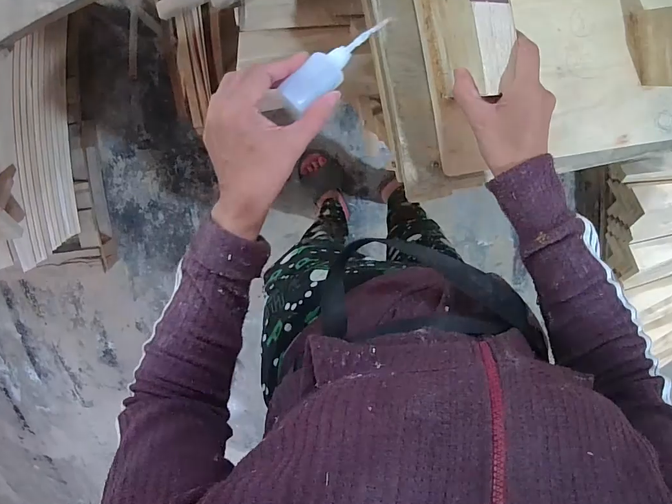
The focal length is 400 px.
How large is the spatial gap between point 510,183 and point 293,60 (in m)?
0.202

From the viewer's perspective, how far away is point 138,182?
1167 millimetres

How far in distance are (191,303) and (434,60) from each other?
324 mm

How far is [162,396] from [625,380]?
0.385 m

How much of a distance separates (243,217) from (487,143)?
20.6 cm

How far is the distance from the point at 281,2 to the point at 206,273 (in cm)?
43.8

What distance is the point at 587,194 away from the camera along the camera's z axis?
1.284 metres

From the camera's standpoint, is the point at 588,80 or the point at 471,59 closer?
the point at 471,59

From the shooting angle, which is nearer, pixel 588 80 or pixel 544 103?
pixel 544 103

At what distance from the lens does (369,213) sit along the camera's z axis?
4.135 ft

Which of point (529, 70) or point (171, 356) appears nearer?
point (529, 70)

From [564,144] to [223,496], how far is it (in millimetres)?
483

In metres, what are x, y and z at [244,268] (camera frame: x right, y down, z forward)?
(-0.073, 0.013, 0.312)

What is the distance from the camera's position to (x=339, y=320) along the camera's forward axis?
34.1 centimetres

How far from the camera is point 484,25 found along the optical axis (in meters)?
0.265

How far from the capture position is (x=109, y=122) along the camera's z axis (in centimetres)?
110.1

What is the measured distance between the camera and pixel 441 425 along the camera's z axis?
187 millimetres

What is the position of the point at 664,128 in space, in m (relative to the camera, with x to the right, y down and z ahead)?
(0.484, -0.177, 0.417)

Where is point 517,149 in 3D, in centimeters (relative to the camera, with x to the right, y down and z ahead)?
(14.4, -8.1, 28.8)

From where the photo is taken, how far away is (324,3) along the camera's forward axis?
20.95 inches

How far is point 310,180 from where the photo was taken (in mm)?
1200

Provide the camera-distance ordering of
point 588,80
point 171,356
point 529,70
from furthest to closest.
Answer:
point 588,80 → point 171,356 → point 529,70

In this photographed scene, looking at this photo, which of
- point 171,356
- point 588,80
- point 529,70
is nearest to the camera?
point 529,70
